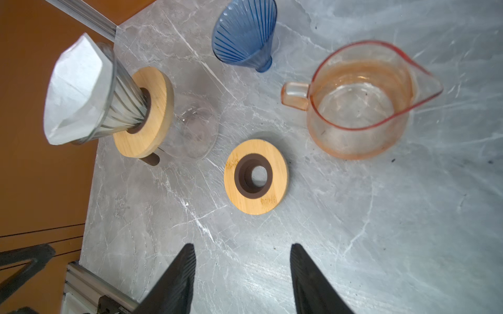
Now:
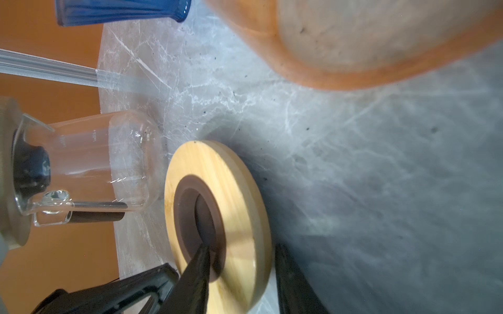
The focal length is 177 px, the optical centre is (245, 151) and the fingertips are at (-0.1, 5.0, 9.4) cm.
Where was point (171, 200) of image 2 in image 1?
[234, 162]
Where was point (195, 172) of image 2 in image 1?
[260, 153]
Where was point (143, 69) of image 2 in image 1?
[208, 72]
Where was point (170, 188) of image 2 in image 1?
[235, 156]
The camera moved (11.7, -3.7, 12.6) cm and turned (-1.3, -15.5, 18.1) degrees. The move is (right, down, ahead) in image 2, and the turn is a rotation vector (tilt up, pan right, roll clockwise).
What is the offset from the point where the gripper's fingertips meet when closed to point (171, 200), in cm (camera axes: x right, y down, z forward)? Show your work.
Same point in image 1: (234, 162)
Lens distortion: small
Corrected for the turn = (234, 162) rotated by (1.3, 15.5, -18.1) degrees = (285, 153)
Shift in x = 285 − 171 = 114 px
Pixels from centre = 285 − 245 = 40 px
Depth = (focal length × move right − pixels from centre × move ahead) / shift = (177 × 11.7 − 40 × 12.6) / 114 = (2070.9 − 504) / 114 = 1566.9 / 114 = 13.7 cm
Right of the camera ≈ -5.8 cm
Down from the camera ≈ 3.6 cm
Offset = (right, down, depth) − fingertips = (-5.8, 3.6, 13.7) − (-0.1, 5.0, 9.4) = (-5.7, -1.4, 4.3) cm
Would closing now pinch that exact spot? no
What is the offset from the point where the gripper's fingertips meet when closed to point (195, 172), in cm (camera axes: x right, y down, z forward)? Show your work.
Same point in image 1: (260, 153)
Lens distortion: small
Corrected for the turn = (260, 153) rotated by (1.3, 15.5, -18.1) degrees = (309, 136)
Shift in x = 309 − 195 = 114 px
Pixels from centre = 309 − 245 = 64 px
Depth = (focal length × move right − pixels from centre × move ahead) / shift = (177 × 11.7 − 64 × 12.6) / 114 = (2070.9 − 806.4) / 114 = 1264.5 / 114 = 11.1 cm
Right of the camera = (x − centre x) × depth / focal length = (195 − 245) × 11.1 / 177 = -3.1 cm
Down from the camera = (y − centre y) × depth / focal length = (172 − 151) × 11.1 / 177 = 1.3 cm
Offset = (right, down, depth) − fingertips = (-3.1, 1.3, 11.1) − (-0.1, 5.0, 9.4) = (-3.0, -3.7, 1.7) cm
Would closing now pinch that exact spot? no
